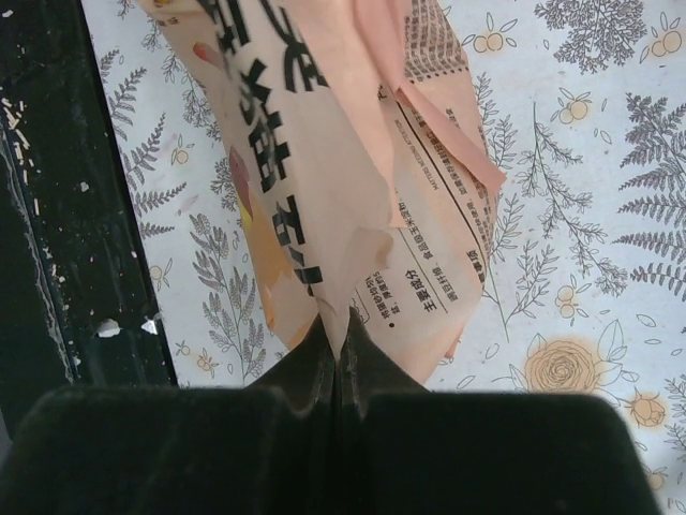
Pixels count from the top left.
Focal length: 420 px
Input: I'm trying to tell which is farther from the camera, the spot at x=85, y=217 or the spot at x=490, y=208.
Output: spot at x=85, y=217
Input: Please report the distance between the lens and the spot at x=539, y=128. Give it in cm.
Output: 23.9
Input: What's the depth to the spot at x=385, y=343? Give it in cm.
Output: 15.1
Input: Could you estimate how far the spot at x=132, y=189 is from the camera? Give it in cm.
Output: 25.7
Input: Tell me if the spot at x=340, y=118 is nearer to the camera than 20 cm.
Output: Yes.
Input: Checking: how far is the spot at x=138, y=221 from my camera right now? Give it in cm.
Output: 25.9
